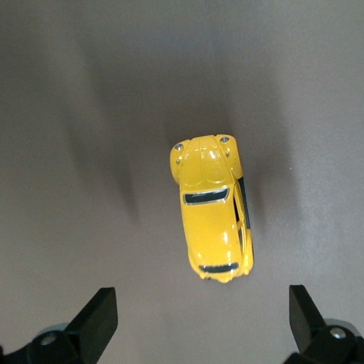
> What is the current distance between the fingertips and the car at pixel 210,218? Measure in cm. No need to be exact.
Approx. 4cm.
